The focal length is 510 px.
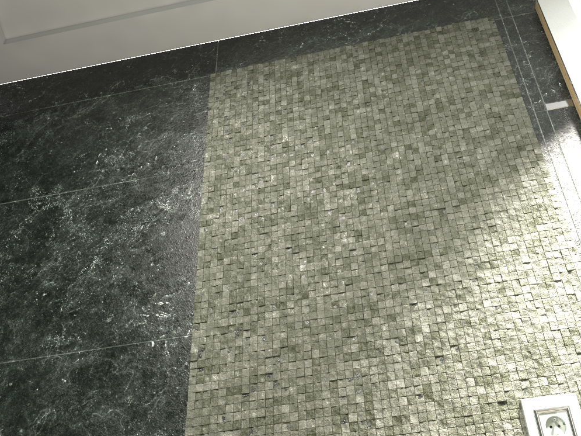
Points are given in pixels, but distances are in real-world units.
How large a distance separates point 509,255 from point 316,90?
2.85ft

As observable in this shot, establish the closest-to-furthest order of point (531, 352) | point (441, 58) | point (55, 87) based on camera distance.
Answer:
1. point (531, 352)
2. point (441, 58)
3. point (55, 87)

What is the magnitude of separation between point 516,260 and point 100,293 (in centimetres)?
119

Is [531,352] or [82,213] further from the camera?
[82,213]

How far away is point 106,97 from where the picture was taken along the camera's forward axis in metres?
2.04

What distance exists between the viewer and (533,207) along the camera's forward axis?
1.32 meters

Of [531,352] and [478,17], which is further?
[478,17]

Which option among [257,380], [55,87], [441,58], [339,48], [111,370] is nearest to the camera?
[257,380]

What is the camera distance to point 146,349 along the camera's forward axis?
146cm

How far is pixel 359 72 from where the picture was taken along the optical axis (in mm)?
1751

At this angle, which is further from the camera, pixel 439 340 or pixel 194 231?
pixel 194 231

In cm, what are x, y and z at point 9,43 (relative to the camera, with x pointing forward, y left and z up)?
(208, 104, 65)

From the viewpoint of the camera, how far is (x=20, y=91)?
2199 mm

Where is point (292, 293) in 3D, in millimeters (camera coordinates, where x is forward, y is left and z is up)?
(1406, -7, -205)

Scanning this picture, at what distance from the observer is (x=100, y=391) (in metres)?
1.43

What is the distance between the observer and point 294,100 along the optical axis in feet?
5.79

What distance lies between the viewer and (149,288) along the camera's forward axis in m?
1.55

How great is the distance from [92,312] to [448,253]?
1.03 m

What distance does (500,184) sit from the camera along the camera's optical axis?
1382mm

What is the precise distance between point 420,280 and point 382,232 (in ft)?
0.59

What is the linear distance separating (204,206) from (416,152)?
0.68m

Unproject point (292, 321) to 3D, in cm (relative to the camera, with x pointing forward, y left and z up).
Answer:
(137, -1, -27)

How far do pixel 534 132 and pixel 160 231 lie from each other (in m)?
1.17
